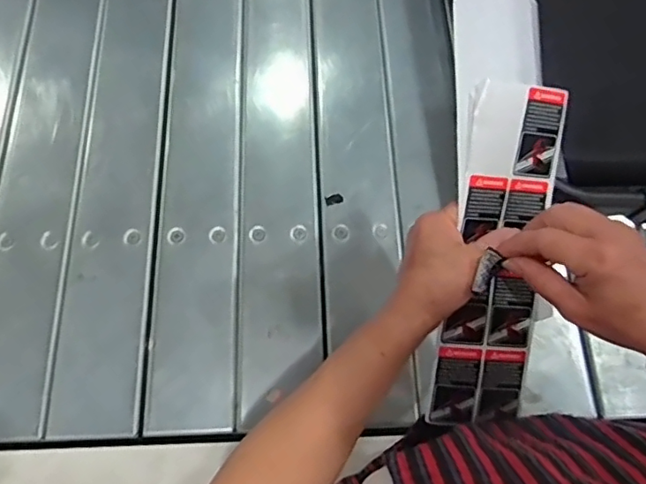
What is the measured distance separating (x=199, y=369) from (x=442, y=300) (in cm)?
33.7

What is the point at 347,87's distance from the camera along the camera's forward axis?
0.793 metres

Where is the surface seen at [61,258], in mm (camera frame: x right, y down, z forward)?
(-310, 19, 664)

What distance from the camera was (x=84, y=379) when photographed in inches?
24.28

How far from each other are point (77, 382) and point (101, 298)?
96mm

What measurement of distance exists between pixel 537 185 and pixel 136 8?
2.165 ft

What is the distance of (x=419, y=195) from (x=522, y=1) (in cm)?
30.7

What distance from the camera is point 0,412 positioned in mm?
598

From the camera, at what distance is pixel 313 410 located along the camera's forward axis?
0.374 m

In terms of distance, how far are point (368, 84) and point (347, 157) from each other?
130 millimetres

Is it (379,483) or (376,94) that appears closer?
(379,483)

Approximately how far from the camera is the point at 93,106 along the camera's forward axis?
2.431 feet

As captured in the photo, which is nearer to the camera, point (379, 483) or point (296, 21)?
point (379, 483)

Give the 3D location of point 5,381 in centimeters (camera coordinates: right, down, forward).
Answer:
(-34.6, 15.3, 61.1)

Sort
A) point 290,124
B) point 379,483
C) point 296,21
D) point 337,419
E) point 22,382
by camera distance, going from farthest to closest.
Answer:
point 296,21 → point 290,124 → point 22,382 → point 337,419 → point 379,483

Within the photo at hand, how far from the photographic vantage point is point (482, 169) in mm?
410

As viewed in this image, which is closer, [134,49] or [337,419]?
[337,419]

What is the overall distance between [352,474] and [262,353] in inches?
6.26

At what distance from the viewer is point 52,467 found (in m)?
0.580

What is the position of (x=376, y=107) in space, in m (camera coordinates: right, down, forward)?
(0.074, -0.186, 0.775)

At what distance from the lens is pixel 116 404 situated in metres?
0.607

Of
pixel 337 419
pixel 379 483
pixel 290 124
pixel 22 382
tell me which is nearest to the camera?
pixel 379 483

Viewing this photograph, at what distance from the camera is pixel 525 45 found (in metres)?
0.446
